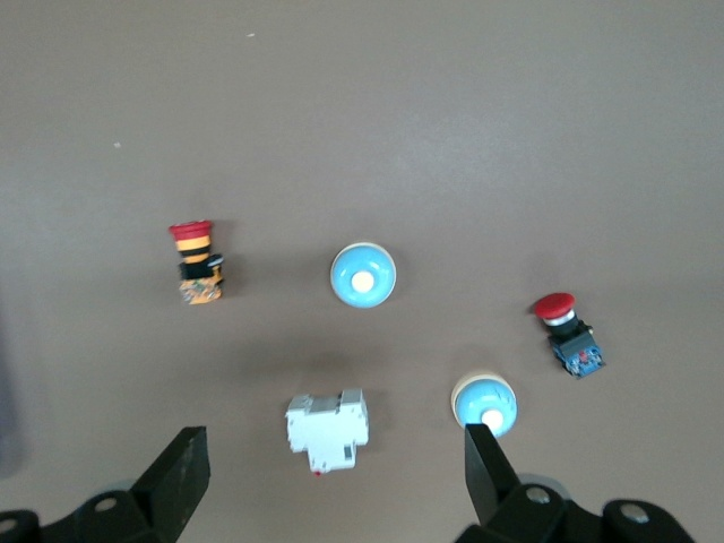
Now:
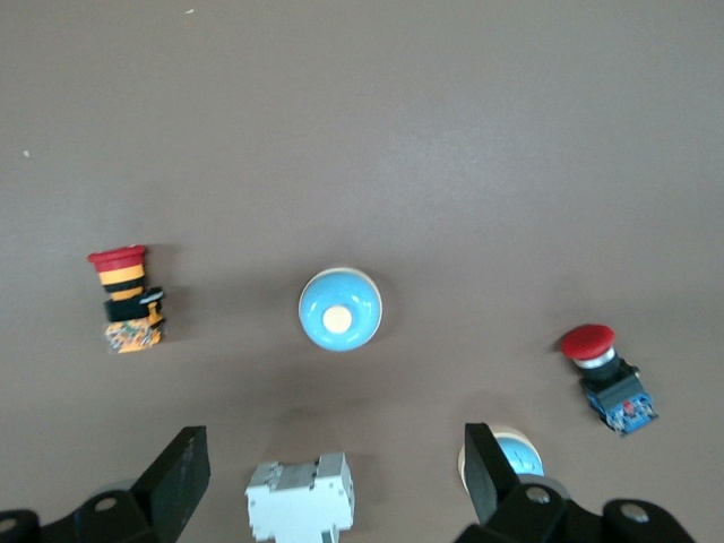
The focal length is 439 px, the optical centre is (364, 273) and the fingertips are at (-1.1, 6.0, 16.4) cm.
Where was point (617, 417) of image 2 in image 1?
[574, 364]
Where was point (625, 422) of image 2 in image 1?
[579, 368]
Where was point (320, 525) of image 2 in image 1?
[343, 441]
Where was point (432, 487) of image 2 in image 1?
[430, 417]
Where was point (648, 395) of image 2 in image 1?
[598, 347]
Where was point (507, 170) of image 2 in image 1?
[497, 169]
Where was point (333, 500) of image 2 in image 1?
[353, 421]
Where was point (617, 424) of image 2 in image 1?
[573, 369]
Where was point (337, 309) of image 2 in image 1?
[361, 275]
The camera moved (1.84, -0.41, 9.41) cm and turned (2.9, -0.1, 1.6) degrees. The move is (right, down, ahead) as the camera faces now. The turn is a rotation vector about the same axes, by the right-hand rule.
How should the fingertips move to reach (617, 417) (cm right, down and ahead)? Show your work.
In image 1: (574, 364)
Lens distortion: small
With the camera's turn undone = (574, 364) rotated by (-2.9, 0.1, -1.6) degrees = (580, 382)
Shift in x = 580 - 617 = -37 px
Pixels from centre = 580 - 364 = 216 px
Depth = (focal length * move right - pixels from centre * move ahead) / shift = (439 * 1.84 - 216 * 9.41) / (-37) = (807.76 - 2032.56) / (-37) = -1224.8 / (-37) = 33.1 cm
Right of the camera ~ 19.3 cm
Down from the camera ~ 11.0 cm
From the fingertips = (right, down, depth) - fingertips = (19.3, 11.0, 33.1) - (-1.1, 6.0, 16.4) = (20.4, 5.0, 16.7) cm
Between the fingers? no
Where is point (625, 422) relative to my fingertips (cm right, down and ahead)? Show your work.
In image 1: (579, 368)
Lens distortion: small
With the camera's turn undone = (579, 368) rotated by (-2.9, 0.1, -1.6) degrees = (585, 385)
Shift in x = 585 - 625 = -40 px
Pixels from centre = 585 - 364 = 221 px
Depth = (focal length * move right - pixels from centre * move ahead) / shift = (439 * 1.84 - 221 * 9.41) / (-40) = (807.76 - 2079.61) / (-40) = -1271.85 / (-40) = 31.8 cm
Right of the camera ~ 19.1 cm
Down from the camera ~ 10.9 cm
From the fingertips = (right, down, depth) - fingertips = (19.1, 10.9, 31.8) - (-1.1, 6.0, 16.4) = (20.2, 4.9, 15.4) cm
Between the fingers? no
